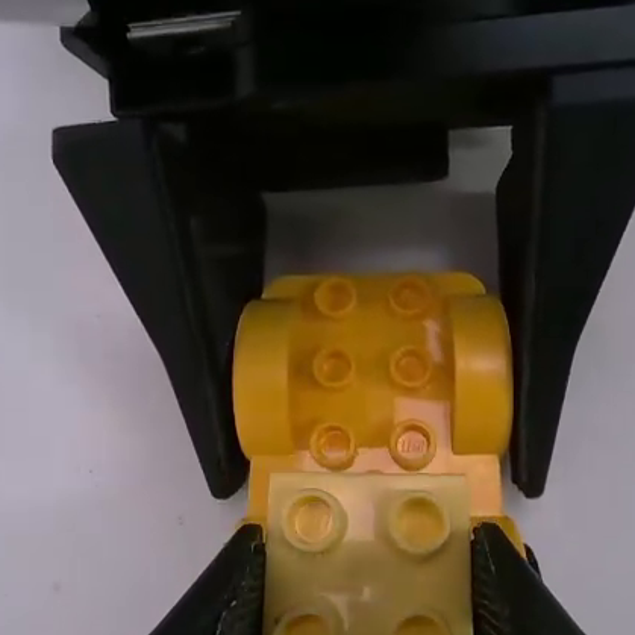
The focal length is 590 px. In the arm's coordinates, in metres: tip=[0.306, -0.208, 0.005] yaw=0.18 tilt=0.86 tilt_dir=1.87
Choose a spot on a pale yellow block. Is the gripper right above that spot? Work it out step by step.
Pale yellow block: at (370, 575)
Going straight down, the gripper lands at: (359, 560)
Error right in the picture ≈ 0.003 m
Error up in the picture ≈ -0.003 m
Picture right, in the arm's axes = (cos(yaw), sin(yaw)) = (cos(0.18), sin(0.18)) = (0.984, 0.179)
Picture up, in the arm's axes = (-sin(yaw), cos(yaw)) = (-0.179, 0.984)
Move = error right · picture right + error up · picture up = 0.003 · (0.984, 0.179) + (-0.003) · (-0.179, 0.984) = (0.003, -0.002) m
New position = tip + move = (0.306, -0.208) + (0.003, -0.002) = (0.309, -0.210) m
Distance to move = √(0.003² + (-0.002)²) = 0.004 m
Lined up (within 0.02 m)? 0.004 < 0.02, so yes
